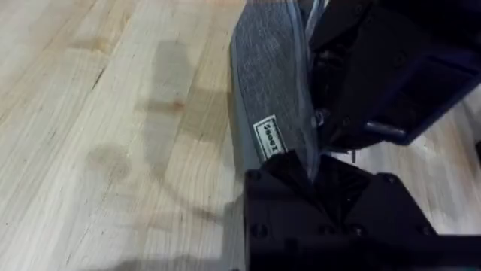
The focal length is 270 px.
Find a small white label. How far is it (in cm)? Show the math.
Location: (267, 132)
Edges: (257, 141), (279, 133)
Size in pixels = √((279 − 257)² + (141 − 133)²) = 23 px
Real size ≈ 1.9 cm
Distance from the camera = focal length × real size ÷ size in pixels = 270 × 1.9 ÷ 23 = 22.3 cm
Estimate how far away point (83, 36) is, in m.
0.300
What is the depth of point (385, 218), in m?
0.130
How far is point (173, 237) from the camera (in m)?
0.214
